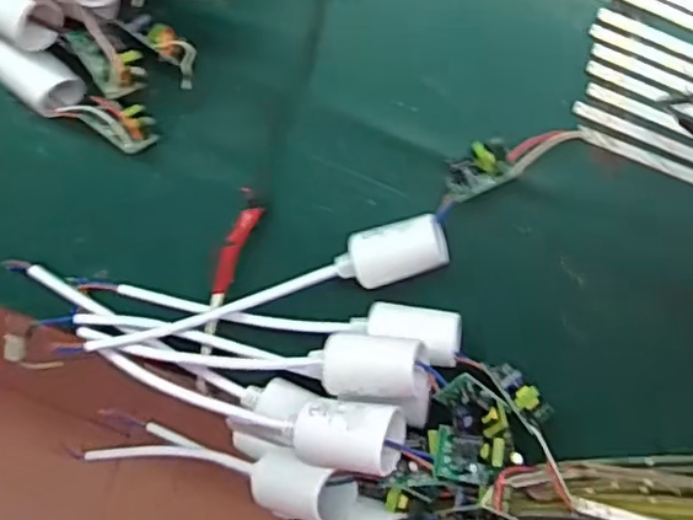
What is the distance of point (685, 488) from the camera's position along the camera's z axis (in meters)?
0.34

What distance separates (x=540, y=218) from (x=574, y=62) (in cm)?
8.2

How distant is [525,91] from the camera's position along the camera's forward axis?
0.35 metres

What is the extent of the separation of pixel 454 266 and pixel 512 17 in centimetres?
13.3

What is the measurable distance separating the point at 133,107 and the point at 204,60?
0.04 m

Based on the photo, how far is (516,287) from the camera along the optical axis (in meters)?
0.36

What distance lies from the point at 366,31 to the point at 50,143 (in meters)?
0.19

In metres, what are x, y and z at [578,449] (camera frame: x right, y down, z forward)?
(0.112, 0.088, 0.348)

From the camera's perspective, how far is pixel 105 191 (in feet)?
1.35

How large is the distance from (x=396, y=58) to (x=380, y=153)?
51 mm

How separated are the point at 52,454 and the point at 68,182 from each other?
3.643 feet

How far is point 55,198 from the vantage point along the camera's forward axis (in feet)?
1.37

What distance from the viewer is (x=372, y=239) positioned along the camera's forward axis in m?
0.35

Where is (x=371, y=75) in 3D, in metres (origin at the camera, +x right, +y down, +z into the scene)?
(0.014, -0.099, 0.371)

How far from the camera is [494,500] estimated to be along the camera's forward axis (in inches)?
12.86

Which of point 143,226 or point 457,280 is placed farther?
point 143,226

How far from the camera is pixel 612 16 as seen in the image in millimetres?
340

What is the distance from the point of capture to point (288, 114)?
38.2 centimetres

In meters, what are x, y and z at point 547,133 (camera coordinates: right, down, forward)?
(0.103, -0.065, 0.348)
